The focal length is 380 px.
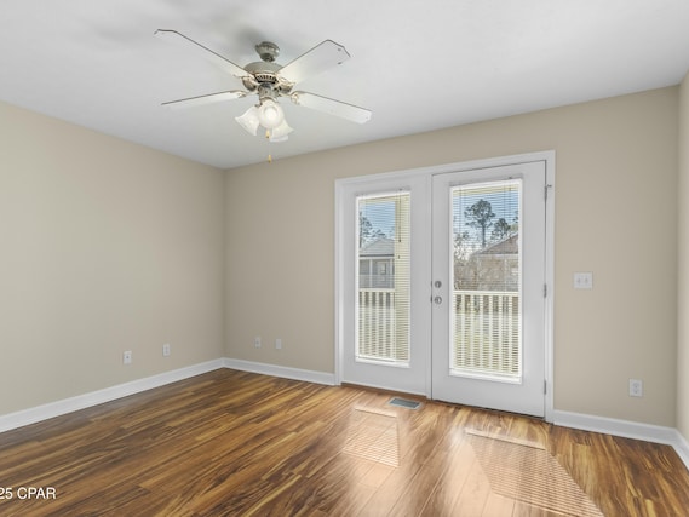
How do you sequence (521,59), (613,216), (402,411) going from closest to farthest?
(521,59), (613,216), (402,411)

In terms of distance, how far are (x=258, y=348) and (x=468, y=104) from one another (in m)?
3.45

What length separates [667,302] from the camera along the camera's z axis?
259cm

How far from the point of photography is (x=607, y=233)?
9.11 ft

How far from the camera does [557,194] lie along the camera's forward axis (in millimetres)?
2971

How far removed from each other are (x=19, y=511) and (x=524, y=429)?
3.16 metres

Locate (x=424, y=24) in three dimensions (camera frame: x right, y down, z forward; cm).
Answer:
(42, -123, 197)

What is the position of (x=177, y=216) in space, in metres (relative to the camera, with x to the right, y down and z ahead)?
(-1.88, -0.48, 4.34)

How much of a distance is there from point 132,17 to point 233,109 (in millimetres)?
1142

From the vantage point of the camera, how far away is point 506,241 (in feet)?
10.5

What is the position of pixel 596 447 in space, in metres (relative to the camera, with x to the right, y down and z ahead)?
(1.73, 1.29, 2.54)

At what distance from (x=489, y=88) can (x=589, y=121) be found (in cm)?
88

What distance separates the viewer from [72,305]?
340 centimetres

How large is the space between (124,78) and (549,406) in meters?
3.94

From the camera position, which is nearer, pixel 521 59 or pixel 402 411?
pixel 521 59

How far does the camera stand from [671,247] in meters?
2.58

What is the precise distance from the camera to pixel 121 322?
149 inches

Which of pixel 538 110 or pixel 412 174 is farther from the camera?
pixel 412 174

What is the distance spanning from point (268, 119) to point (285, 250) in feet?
7.77

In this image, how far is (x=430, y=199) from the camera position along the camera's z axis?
11.6 feet

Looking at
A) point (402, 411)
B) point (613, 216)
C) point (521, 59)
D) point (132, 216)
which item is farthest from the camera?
point (132, 216)

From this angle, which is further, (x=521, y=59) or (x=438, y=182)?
(x=438, y=182)

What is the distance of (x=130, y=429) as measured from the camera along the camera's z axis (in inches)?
117
